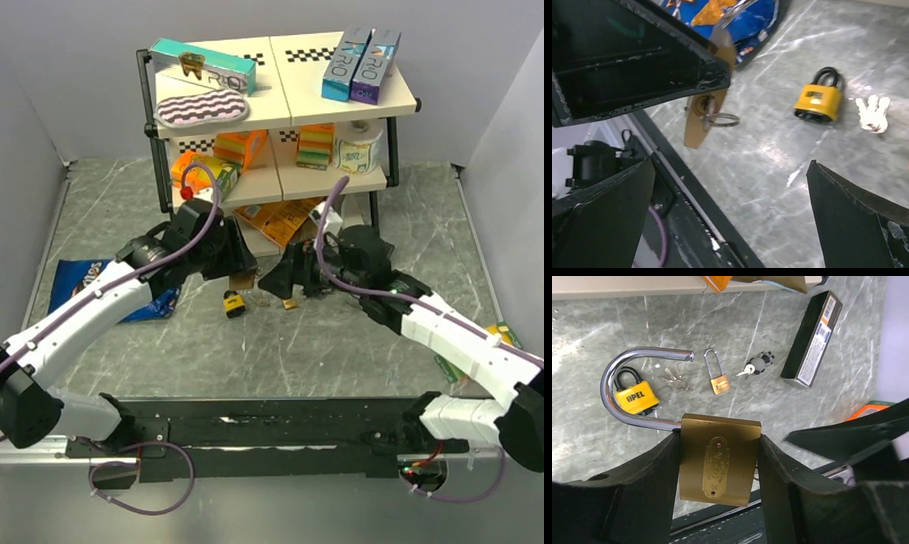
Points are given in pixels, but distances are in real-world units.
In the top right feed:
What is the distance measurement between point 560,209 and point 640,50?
7.7 cm

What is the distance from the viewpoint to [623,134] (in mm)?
632

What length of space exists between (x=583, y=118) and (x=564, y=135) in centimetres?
69.6

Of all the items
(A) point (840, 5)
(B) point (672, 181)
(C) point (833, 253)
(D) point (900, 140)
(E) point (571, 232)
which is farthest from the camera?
(B) point (672, 181)

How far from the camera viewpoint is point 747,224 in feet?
1.29

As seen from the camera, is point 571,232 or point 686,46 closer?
point 571,232

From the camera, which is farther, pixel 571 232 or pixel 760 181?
pixel 760 181

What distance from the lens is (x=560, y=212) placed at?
83mm

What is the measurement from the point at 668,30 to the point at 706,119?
5.4 centimetres

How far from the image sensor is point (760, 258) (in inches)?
14.55

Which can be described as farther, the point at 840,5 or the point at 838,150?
the point at 840,5

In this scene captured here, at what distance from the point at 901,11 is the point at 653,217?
0.49m

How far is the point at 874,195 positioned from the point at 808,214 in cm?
25.8

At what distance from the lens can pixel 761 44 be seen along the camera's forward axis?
1.400 feet

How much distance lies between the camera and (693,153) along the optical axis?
0.49 meters

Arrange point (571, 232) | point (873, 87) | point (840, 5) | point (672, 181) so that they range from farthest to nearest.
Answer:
point (672, 181) → point (840, 5) → point (873, 87) → point (571, 232)

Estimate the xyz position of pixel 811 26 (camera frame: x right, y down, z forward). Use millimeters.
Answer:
(110, -145, 375)

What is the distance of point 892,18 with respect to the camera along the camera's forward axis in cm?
30.9

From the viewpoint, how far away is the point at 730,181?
42.3 centimetres

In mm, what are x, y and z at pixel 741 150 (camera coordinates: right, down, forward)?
(17, 25, 420)

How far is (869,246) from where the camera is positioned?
7.5 cm

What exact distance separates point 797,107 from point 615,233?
27.2 cm

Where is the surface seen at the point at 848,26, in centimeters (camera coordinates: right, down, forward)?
(14.7, -13.3, 34.1)
